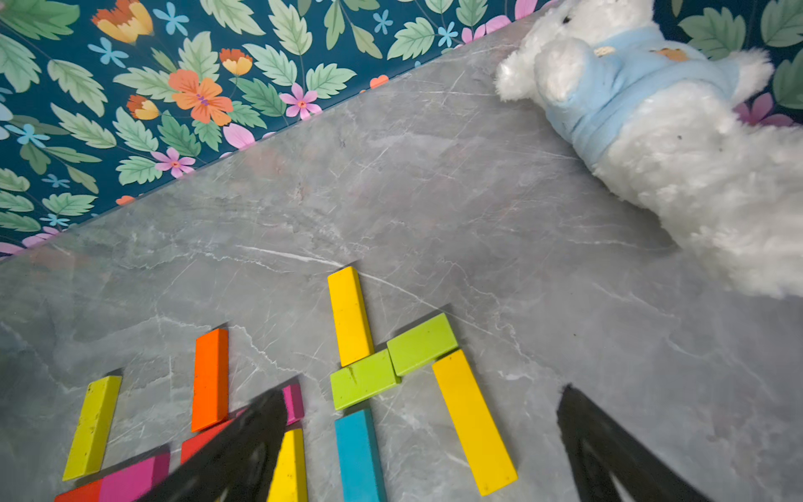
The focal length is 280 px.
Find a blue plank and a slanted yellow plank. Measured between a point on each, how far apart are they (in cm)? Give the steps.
Blue plank: pixel (359, 456), depth ~ 23.1 cm
Slanted yellow plank: pixel (473, 420), depth ~ 22.0 cm
Offset in the image plane ~ 9.7 cm
Depth offset = 23.1 - 22.0 = 1.1 cm
Distance = sqrt(offset in the image plane**2 + depth offset**2) = sqrt(9.7**2 + 1.1**2) = 9.8 cm
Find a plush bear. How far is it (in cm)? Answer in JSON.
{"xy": [652, 129], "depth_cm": 19.5}
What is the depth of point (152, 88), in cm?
38.1
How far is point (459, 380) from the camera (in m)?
0.23
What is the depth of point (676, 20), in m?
0.33
